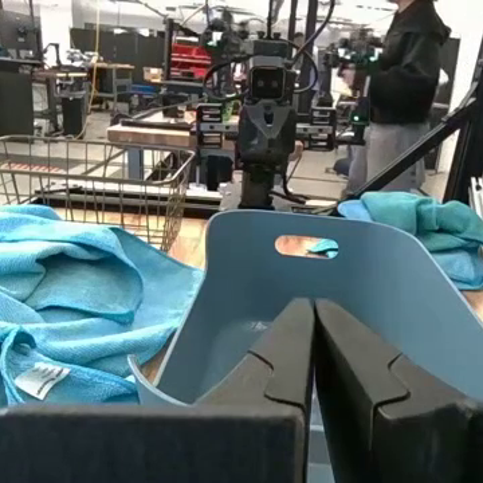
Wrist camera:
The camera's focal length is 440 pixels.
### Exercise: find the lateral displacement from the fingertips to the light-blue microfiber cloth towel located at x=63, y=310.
left by 204 millimeters

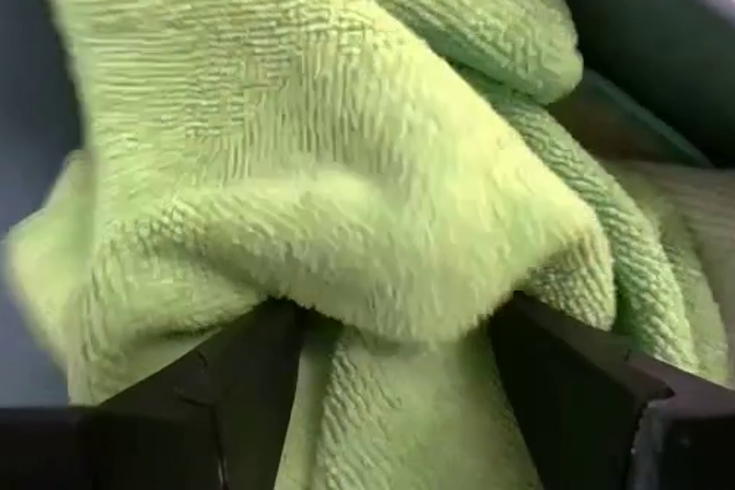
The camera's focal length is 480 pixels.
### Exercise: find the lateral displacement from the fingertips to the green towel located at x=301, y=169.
left by 21 millimeters

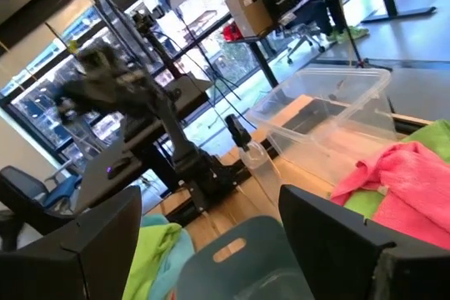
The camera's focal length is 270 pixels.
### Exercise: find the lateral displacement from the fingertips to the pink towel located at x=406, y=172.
right by 305 millimeters

